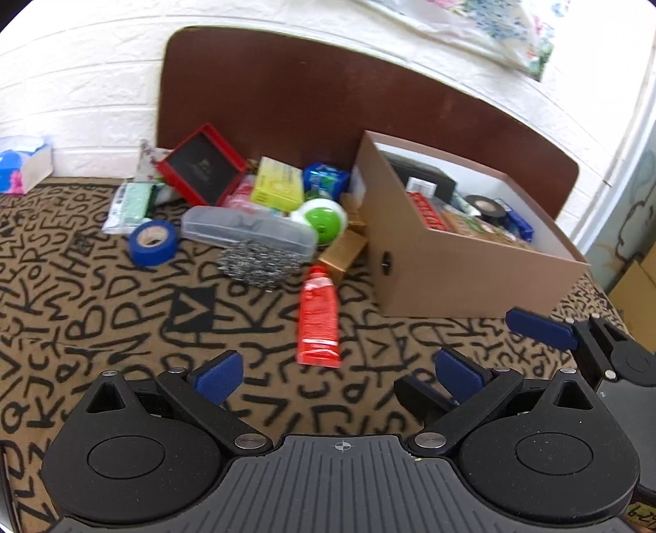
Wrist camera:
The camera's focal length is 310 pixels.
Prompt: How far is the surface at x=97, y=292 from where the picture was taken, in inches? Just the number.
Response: 9.3

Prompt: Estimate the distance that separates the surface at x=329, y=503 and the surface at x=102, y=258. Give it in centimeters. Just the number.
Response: 35.1

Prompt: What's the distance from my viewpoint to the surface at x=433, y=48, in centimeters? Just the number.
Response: 38.5

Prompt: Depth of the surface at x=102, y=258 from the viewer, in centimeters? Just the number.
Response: 26.6

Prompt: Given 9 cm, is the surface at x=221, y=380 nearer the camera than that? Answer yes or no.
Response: No

